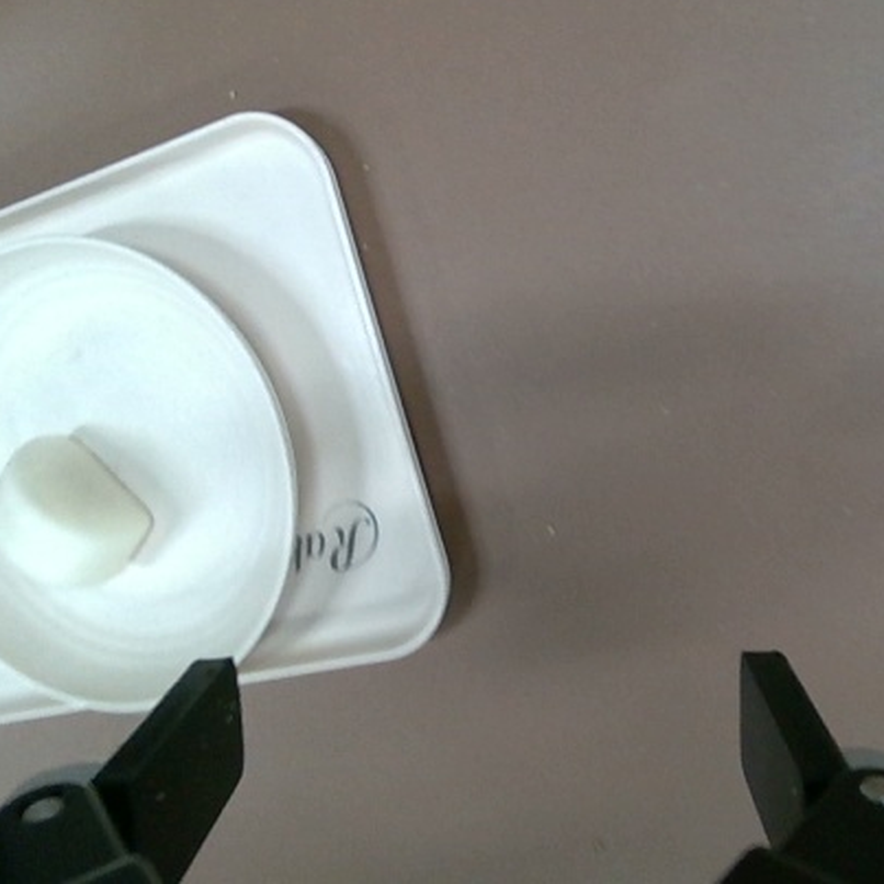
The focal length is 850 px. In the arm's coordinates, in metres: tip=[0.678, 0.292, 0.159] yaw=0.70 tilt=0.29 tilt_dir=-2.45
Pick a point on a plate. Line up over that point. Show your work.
Plate: at (106, 336)
Spot straight below the gripper: (638, 474)
Error right in the picture: about -0.231 m
Error up in the picture: about 0.049 m
Picture right, in the arm's axes = (cos(yaw), sin(yaw)) = (cos(0.70), sin(0.70)) = (0.765, 0.644)
Picture up, in the arm's axes = (-sin(yaw), cos(yaw)) = (-0.644, 0.765)
Move = error right * picture right + error up * picture up = -0.231 * (0.765, 0.644) + 0.049 * (-0.644, 0.765) = (-0.208, -0.111) m
New position = tip + move = (0.678, 0.292) + (-0.208, -0.111) = (0.470, 0.181) m
Distance to move = sqrt((-0.208)^2 + (-0.111)^2) = 0.236 m
Lined up to begin with (within 0.02 m)? 0.236 >= 0.02, so no
